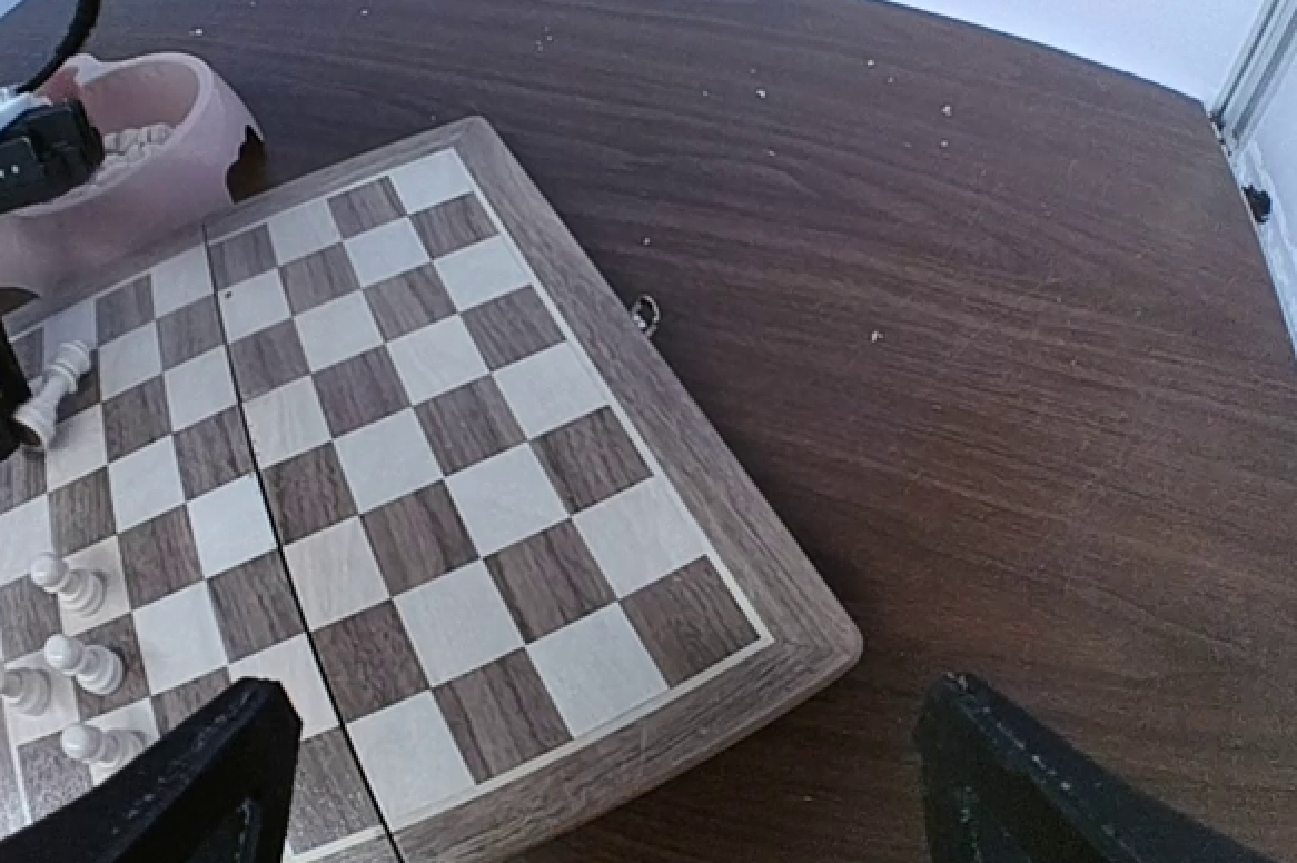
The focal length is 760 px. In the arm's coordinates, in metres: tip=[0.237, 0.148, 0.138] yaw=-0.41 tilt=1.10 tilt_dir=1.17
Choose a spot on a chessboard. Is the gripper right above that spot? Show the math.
Chessboard: pixel (374, 461)
Where the gripper would land: (622, 794)
Gap right in the image ≈ -0.079 m
Gap up in the image ≈ 0.103 m
Image right, in the arm's axes = (cos(yaw), sin(yaw)) = (cos(-0.41), sin(-0.41)) = (0.917, -0.399)
Image up, in the arm's axes = (-sin(yaw), cos(yaw)) = (0.399, 0.917)
Move = gap right × image right + gap up × image up = -0.079 × (0.917, -0.399) + 0.103 × (0.399, 0.917) = (-0.031, 0.126) m
New position = tip + move = (0.237, 0.148) + (-0.031, 0.126) = (0.206, 0.274) m
Length of the move = √((-0.031)² + 0.126²) = 0.130 m
Lined up (within 0.02 m)? 0.130 ≥ 0.02, so no
